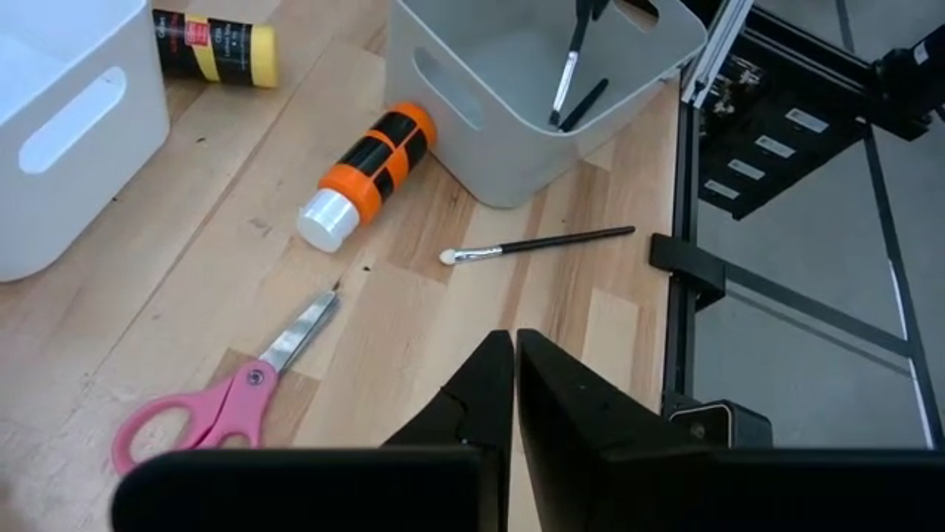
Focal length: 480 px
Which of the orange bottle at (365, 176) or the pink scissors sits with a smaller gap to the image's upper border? the orange bottle
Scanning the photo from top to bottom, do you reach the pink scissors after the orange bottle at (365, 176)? yes
